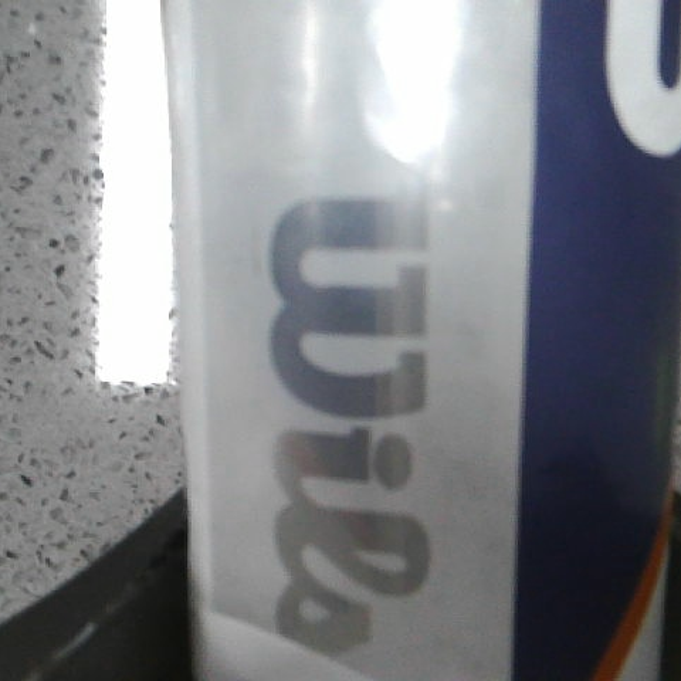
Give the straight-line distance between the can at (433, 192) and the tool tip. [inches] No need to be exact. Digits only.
3
